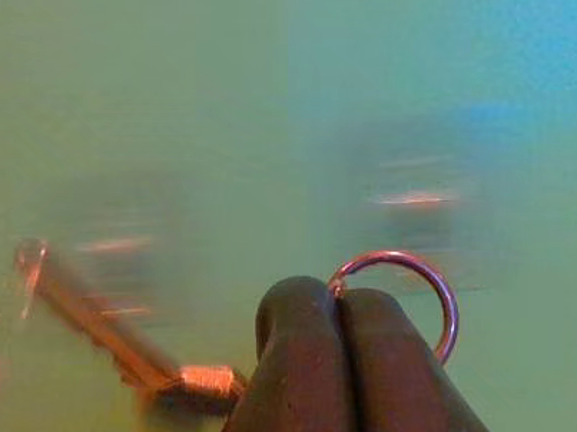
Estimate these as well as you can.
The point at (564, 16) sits 6 in from the camera.
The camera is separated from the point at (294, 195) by 7 in.
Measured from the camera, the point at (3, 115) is 8 in away.
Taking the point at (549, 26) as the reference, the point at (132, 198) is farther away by 1 in.
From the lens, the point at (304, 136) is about 7 in away.
